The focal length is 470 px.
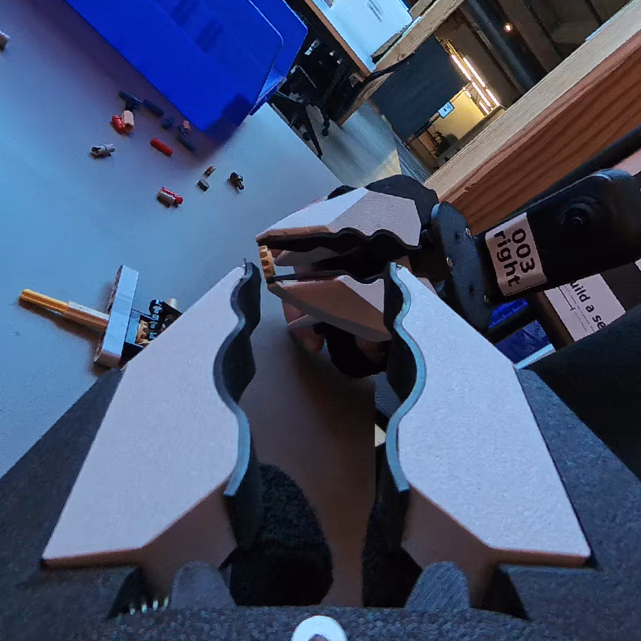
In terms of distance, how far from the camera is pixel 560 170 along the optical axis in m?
0.759

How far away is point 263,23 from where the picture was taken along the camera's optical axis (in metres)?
0.344

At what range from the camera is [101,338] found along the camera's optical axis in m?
0.195

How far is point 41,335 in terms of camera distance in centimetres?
17.9

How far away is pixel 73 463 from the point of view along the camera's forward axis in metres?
0.075

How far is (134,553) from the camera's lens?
2.46 inches

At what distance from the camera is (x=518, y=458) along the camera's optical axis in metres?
0.076

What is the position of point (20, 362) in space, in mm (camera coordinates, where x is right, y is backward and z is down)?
(-105, -167, 15)

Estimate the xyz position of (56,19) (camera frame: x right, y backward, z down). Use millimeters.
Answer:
(-184, -332, -211)

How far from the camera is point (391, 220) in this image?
0.691 ft

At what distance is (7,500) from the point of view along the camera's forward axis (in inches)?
2.74

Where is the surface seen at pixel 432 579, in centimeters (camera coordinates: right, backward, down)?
(1.4, -5.9, 3.3)
